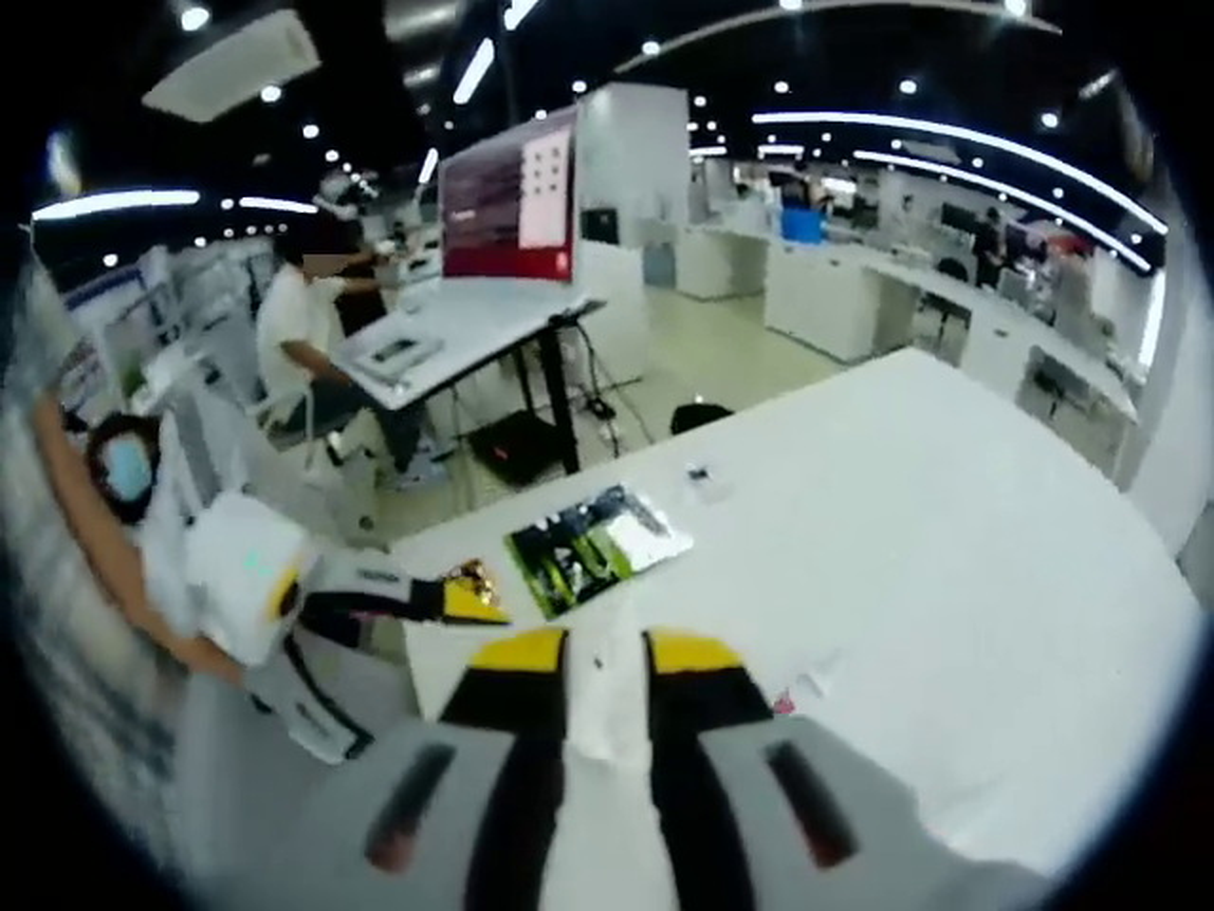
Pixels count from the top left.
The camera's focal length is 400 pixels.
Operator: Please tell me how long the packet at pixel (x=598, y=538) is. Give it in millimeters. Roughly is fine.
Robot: 151 millimetres, roughly.
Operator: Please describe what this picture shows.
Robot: A fisheye view from a gripper with yellow-tipped jaws shows a white table with a green and black packet and a few small items on it, in a large room with desks, a big monitor and people in the background.
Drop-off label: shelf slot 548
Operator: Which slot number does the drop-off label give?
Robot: Slot 548
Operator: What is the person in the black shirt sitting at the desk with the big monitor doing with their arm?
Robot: The person sitting at that desk is wearing a white shirt, not a black one, and their arm is reaching toward the desk.
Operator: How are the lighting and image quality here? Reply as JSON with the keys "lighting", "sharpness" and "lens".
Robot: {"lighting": "bright artificial ceiling lights", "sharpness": "somewhat blurry", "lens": "fisheye with dark corners"}
